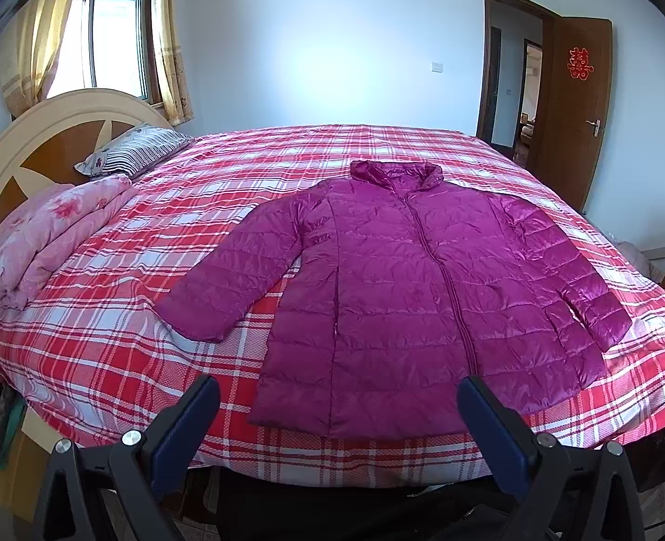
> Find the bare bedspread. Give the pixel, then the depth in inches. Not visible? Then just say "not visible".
not visible
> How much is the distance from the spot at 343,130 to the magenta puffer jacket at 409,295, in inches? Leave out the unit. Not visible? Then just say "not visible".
47.5
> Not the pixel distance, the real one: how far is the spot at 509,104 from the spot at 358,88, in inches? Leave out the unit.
88.3
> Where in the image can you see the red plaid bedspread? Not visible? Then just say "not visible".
116,346
